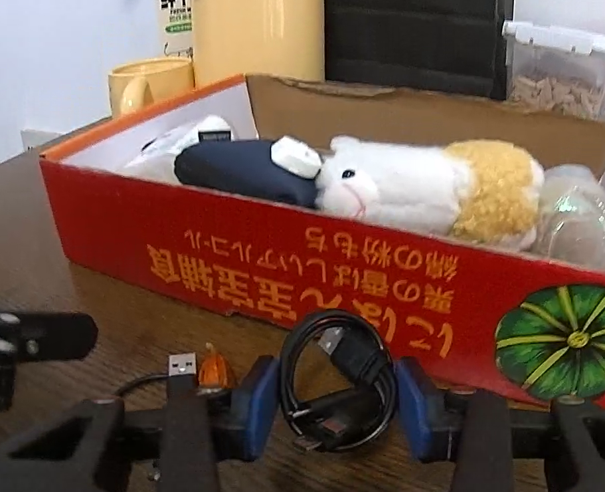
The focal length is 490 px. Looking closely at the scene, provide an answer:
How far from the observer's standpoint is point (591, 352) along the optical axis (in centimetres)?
15.8

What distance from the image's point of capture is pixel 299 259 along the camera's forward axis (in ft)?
0.655

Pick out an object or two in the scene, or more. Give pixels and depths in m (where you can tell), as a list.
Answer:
- box (271, 256): 0.207 m
- coiled cable (337, 383)

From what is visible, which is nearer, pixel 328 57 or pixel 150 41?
pixel 328 57

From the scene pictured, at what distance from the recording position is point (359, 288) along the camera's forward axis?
0.635 feet

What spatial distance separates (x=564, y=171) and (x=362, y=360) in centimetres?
17.8

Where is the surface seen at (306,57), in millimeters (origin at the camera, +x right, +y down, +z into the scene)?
(2, -190, 474)

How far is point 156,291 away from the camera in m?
0.263

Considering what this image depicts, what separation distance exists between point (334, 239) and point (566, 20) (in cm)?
50.4

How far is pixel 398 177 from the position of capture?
0.236 m

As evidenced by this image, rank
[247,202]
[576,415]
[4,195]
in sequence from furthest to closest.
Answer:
[4,195], [247,202], [576,415]

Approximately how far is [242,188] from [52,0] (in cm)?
105.1

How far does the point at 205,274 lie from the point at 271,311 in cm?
3.7

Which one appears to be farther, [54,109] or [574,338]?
[54,109]

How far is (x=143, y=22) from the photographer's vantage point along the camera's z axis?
0.835m

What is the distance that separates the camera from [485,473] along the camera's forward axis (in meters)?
0.064

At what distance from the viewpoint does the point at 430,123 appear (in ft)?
1.234

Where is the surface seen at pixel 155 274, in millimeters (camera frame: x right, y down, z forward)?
(-78, 15, 253)
